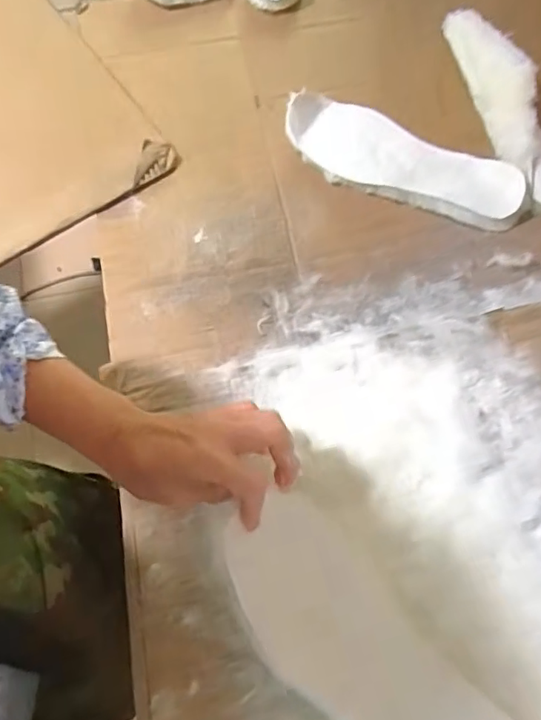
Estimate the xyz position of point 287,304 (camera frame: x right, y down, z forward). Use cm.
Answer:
(1.7, -5.1, 52.6)

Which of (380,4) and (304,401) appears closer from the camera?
(304,401)

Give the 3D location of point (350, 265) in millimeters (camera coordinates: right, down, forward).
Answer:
(78, -92, 552)

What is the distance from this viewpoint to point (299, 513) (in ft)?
1.38

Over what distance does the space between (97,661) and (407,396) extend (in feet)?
1.15

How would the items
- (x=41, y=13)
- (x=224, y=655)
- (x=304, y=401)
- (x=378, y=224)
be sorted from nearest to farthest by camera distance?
(x=224, y=655) → (x=304, y=401) → (x=378, y=224) → (x=41, y=13)

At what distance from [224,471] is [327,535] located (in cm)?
10.9

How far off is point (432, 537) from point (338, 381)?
0.14 metres

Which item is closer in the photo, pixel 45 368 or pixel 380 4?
pixel 45 368

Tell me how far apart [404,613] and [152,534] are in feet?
0.64

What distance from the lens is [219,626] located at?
0.41 meters

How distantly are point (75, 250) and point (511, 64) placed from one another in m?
0.48

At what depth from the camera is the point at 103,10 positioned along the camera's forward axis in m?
0.70

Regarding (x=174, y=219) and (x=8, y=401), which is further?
(x=174, y=219)

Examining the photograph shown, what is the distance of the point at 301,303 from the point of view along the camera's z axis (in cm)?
53.2

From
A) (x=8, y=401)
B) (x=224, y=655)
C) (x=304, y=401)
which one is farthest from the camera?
(x=304, y=401)

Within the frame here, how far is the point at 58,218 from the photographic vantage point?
0.58m

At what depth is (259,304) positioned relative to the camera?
1.757 feet

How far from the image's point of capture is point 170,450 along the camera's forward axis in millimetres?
364

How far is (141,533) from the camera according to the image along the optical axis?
0.44 m

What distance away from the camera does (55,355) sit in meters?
0.39

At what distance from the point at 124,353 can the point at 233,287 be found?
0.391ft

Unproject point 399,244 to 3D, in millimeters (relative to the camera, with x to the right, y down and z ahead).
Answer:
(128, -114, 560)
